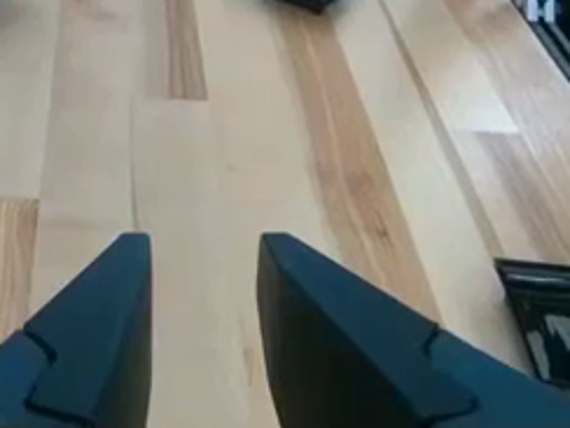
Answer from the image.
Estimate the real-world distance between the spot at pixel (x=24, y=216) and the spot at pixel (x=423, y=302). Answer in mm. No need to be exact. 183 millimetres
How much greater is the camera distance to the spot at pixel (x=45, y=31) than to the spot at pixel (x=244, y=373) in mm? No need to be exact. 124 millimetres
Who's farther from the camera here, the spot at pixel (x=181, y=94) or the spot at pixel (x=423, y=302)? The spot at pixel (x=181, y=94)
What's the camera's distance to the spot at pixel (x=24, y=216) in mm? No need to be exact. 335 millimetres
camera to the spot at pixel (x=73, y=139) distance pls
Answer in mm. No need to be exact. 375 millimetres
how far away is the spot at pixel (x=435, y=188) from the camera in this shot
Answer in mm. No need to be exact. 409 millimetres
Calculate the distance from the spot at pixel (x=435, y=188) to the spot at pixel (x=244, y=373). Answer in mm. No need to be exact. 157 millimetres
